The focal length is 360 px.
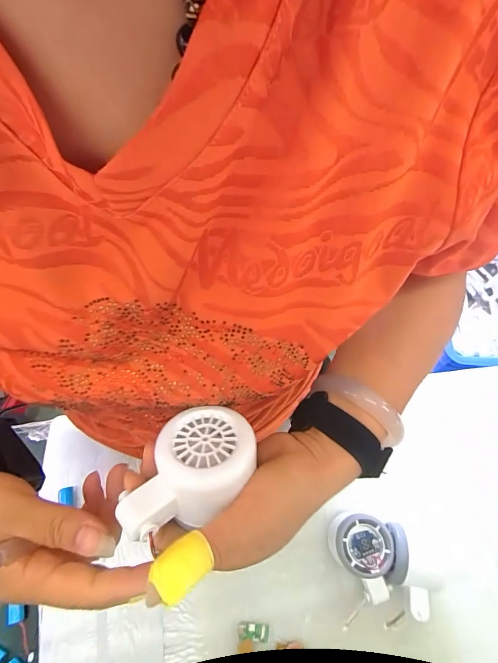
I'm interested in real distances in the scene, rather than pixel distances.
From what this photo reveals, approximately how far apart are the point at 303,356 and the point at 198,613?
1.130ft

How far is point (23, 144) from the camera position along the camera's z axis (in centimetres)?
13.5

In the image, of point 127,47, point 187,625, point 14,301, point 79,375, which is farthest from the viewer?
point 187,625

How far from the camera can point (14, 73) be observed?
118 mm

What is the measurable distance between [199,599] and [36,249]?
0.396 meters

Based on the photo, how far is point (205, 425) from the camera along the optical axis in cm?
21.5

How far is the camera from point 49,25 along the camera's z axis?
4.50 inches

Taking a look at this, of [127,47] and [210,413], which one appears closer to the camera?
[127,47]

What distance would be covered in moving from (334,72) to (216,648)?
478mm

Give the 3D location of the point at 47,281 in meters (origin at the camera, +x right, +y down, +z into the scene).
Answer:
(-0.096, -0.024, 0.170)

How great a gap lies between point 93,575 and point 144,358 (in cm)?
12.2

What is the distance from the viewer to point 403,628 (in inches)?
14.53

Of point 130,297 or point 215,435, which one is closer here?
point 130,297

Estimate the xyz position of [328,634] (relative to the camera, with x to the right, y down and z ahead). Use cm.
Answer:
(8.3, 31.6, 37.4)

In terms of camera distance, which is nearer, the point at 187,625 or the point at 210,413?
the point at 210,413

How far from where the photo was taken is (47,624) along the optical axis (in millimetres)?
363

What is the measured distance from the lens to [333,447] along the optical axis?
0.743 feet

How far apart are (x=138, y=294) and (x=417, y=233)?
0.446 ft

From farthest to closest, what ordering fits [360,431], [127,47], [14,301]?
[360,431], [14,301], [127,47]

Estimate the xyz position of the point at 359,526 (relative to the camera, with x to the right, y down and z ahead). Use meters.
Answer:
(0.117, 0.206, 0.379)

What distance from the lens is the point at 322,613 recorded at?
15.06 inches

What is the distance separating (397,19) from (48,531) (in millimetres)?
277

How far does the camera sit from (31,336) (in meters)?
0.179
